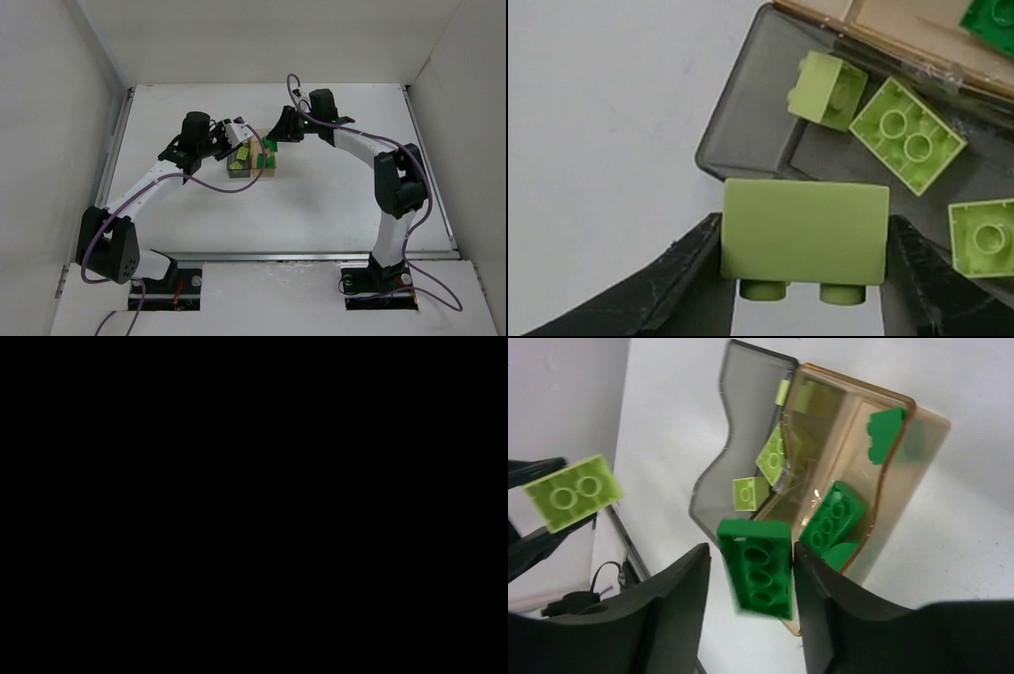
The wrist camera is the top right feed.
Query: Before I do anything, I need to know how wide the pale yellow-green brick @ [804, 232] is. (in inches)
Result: 0.7 inches
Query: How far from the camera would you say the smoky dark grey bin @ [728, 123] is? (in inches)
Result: 11.5 inches
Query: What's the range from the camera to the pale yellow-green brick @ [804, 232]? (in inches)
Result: 4.8 inches
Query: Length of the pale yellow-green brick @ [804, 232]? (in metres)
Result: 0.031 metres
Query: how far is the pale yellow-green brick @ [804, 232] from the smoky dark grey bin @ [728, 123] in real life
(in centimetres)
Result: 17.7 centimetres
